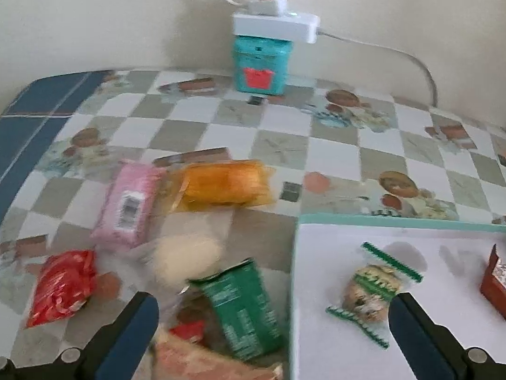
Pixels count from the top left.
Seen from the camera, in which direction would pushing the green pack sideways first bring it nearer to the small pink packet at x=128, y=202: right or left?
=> Left
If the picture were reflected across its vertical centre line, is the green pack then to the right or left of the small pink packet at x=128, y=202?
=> Left
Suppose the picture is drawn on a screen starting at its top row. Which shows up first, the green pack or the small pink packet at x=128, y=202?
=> The small pink packet
